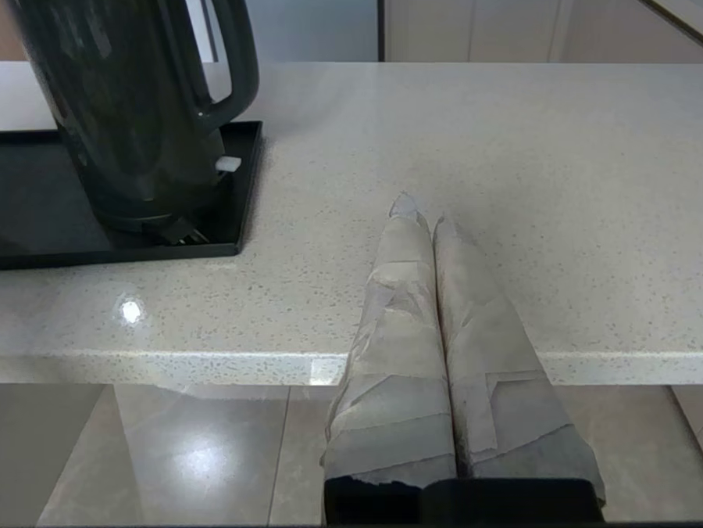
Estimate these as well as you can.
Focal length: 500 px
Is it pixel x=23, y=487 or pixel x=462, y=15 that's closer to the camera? pixel x=23, y=487
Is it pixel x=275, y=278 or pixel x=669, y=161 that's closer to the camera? pixel x=275, y=278
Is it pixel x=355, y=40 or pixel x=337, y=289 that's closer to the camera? pixel x=337, y=289
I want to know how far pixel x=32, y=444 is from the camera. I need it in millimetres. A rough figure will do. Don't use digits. one thousand one hundred seventy-three millimetres
